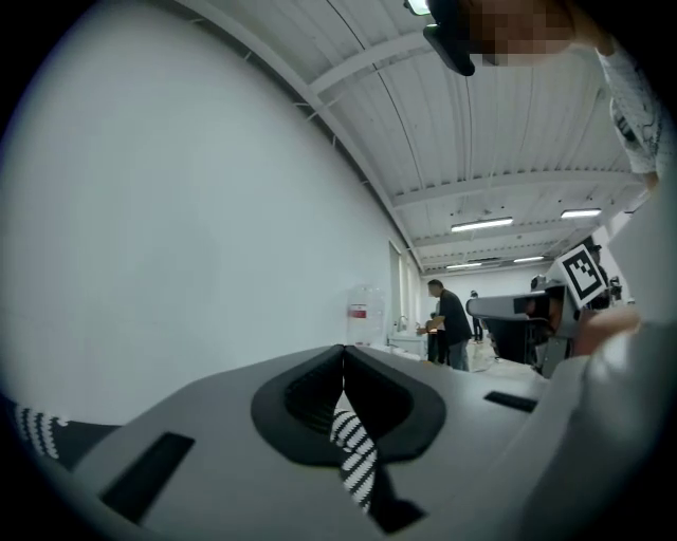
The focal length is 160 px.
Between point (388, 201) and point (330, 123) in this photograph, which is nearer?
point (330, 123)

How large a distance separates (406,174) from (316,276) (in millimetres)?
1887

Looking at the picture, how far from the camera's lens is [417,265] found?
4648 mm

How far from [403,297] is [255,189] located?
3539mm

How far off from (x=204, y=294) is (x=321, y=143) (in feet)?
4.825

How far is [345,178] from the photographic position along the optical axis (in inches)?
60.29

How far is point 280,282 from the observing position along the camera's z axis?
0.765 meters

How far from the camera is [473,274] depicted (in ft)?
13.505

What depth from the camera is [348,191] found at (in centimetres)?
155.0

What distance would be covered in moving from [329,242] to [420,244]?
10.821 feet

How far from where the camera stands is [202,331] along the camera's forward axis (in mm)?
439

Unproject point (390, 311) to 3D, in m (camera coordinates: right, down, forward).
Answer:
(0.709, 0.591, 2.172)

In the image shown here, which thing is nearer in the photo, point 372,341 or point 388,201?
point 372,341

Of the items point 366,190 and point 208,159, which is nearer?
point 208,159

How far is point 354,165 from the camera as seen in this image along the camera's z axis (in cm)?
174.4

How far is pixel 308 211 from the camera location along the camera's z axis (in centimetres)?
100.1

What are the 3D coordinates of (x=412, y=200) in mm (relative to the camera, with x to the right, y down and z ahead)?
(1054, -1028, 2148)

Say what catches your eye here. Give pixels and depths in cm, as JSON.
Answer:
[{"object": "person", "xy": [452, 323], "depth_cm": 175.9}]
